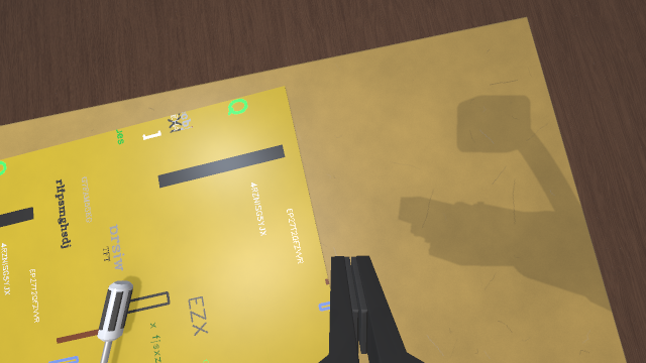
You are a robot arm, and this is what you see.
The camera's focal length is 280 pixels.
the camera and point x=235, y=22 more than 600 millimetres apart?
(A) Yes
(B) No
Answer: A
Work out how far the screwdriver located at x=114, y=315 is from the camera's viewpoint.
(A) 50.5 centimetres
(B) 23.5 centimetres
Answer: B
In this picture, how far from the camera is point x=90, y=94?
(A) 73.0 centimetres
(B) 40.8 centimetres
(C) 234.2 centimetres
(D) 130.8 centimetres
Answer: D
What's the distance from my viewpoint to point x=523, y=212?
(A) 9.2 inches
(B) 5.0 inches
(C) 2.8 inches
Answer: A
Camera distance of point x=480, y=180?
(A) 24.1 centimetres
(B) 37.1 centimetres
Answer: A
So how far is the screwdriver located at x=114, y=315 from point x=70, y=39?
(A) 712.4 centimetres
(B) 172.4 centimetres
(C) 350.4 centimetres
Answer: B
